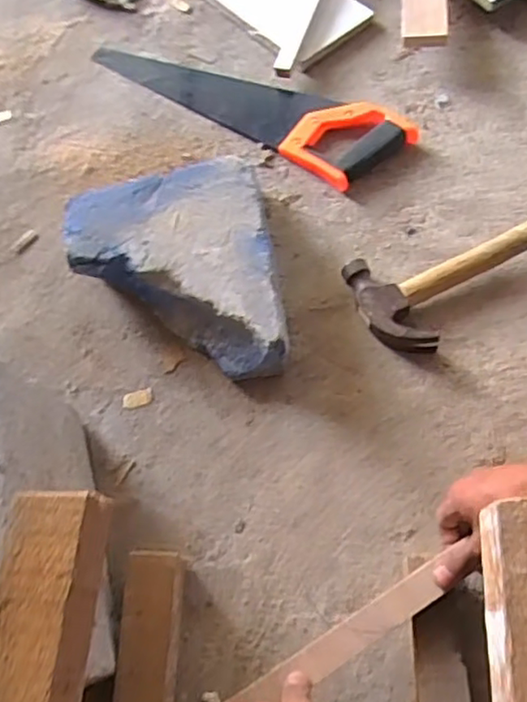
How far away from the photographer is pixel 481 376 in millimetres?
637

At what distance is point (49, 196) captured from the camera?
78.0cm

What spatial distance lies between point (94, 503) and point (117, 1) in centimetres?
80.3

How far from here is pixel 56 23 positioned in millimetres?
896

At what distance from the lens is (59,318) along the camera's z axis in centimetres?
71.2

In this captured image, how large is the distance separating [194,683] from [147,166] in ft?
1.87

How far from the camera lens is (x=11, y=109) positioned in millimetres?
841

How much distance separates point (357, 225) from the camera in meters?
0.73

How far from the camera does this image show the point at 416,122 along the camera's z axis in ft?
2.56

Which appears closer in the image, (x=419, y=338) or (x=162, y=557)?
(x=162, y=557)

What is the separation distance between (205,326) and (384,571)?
11.69 inches

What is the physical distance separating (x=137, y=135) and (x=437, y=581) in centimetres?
62.9

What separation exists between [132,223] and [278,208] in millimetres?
177

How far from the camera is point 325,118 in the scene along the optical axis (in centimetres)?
77.5

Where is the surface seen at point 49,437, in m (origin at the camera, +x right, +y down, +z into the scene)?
(-0.172, 0.073, 0.538)

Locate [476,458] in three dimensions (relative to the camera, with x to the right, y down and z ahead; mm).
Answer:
(211, 107, 600)

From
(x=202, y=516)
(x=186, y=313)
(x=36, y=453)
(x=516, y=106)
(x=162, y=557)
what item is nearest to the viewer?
(x=36, y=453)

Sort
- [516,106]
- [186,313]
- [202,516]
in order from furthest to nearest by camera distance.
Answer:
[516,106]
[186,313]
[202,516]

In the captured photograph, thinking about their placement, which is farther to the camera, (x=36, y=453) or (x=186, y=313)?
(x=186, y=313)

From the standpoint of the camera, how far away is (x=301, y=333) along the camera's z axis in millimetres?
678

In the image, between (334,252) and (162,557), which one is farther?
(334,252)

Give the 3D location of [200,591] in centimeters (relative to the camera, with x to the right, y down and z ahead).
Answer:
(-5.3, 21.9, 57.8)

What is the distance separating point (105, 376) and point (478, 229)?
446 millimetres
